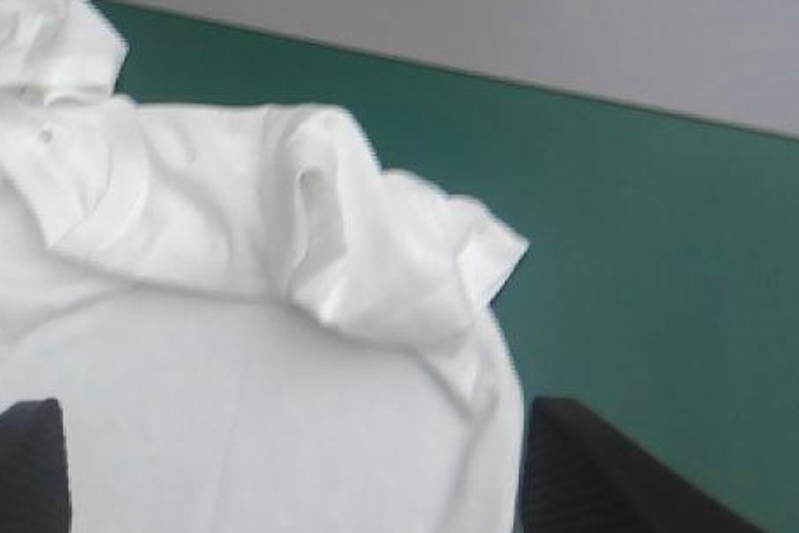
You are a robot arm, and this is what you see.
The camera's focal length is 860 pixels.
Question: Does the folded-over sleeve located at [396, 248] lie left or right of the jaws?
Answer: Right!

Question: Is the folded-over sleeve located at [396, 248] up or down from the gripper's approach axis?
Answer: Shift down.

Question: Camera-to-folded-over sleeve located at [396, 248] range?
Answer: Maybe 0.444 m.

